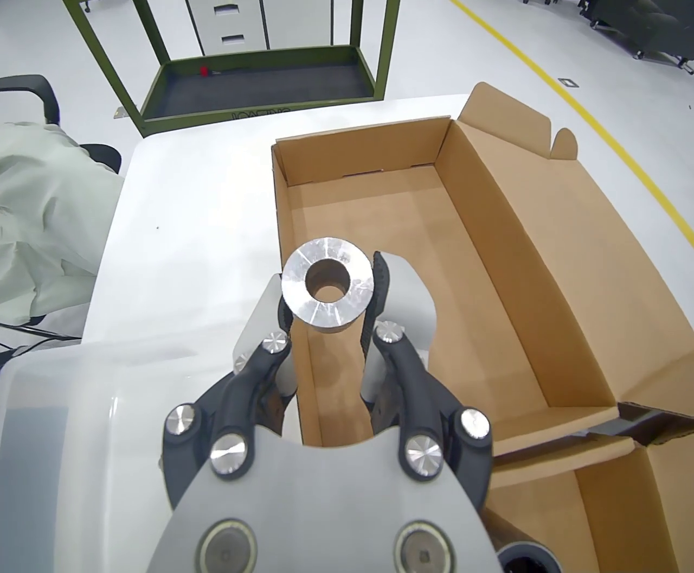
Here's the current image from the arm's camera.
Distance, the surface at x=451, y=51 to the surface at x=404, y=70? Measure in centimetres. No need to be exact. 50 cm
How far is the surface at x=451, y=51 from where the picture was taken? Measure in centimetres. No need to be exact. 175 cm
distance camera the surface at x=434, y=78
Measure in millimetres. 1568 mm
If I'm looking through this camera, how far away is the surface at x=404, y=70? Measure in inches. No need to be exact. 63 in
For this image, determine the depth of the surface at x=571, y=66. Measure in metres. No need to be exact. 1.74 m
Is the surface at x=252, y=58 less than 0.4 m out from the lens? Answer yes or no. no
